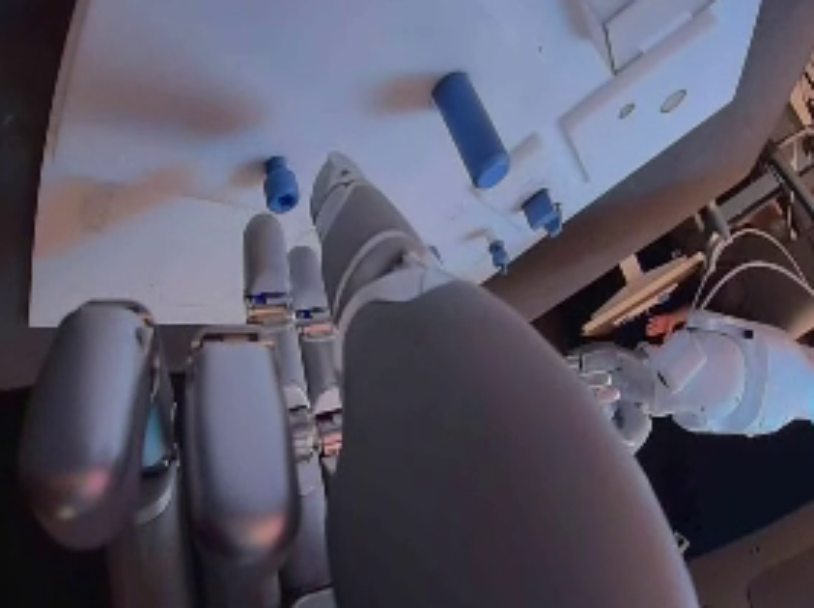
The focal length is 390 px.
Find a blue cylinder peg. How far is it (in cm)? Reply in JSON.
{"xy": [473, 134], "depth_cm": 13.6}
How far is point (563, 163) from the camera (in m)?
0.255
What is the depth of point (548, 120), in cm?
20.9
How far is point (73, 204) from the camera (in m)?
0.118
